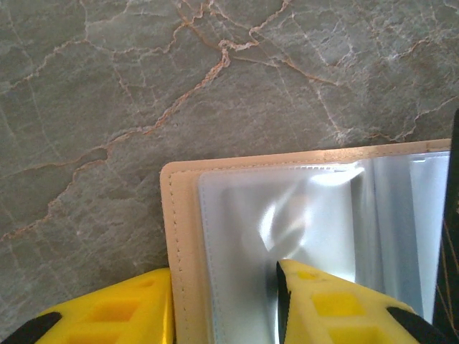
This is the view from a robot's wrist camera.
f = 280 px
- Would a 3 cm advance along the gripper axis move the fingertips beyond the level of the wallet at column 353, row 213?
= Yes
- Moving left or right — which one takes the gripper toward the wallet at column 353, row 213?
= right
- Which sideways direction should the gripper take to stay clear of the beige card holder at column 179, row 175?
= right
